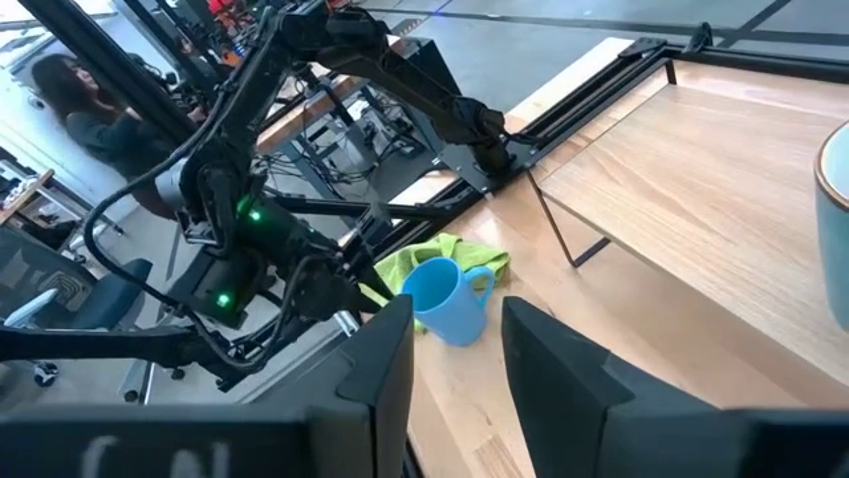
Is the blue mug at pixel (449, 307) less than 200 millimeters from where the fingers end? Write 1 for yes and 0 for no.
0
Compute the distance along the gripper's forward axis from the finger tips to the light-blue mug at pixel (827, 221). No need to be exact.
10 centimeters
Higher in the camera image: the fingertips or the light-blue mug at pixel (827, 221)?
the light-blue mug at pixel (827, 221)
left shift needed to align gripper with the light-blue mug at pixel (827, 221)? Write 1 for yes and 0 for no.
0
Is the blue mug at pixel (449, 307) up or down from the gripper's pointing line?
down
